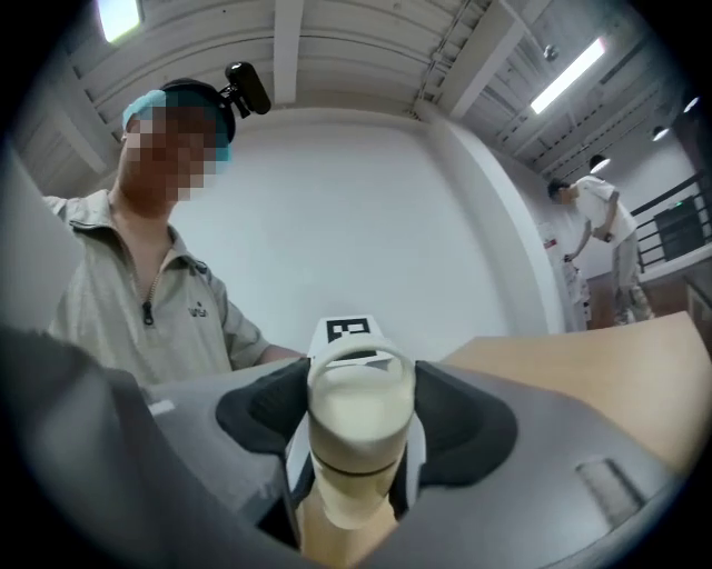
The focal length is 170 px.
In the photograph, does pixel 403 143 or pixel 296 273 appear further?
pixel 403 143

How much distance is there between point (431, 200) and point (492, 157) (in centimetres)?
96.6

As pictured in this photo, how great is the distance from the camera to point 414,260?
0.878 metres

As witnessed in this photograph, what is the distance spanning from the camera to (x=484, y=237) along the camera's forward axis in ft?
3.580

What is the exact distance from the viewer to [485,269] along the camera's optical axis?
1.030 metres

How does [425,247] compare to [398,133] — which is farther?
[398,133]

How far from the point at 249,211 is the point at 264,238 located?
18.1 cm

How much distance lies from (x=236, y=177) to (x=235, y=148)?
314mm

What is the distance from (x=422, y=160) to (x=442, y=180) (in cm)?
23.1

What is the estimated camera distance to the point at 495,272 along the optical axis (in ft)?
3.446

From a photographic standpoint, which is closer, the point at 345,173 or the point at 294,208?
the point at 294,208

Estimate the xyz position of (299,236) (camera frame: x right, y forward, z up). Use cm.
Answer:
(-28.8, 74.6, 20.8)

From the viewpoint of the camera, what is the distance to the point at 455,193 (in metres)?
1.145

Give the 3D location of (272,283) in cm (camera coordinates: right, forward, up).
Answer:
(-37.7, 66.1, -1.3)

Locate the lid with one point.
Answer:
(358, 407)

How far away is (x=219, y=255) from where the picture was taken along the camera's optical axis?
62.6cm

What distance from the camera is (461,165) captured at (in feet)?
3.562

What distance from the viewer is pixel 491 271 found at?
1044mm
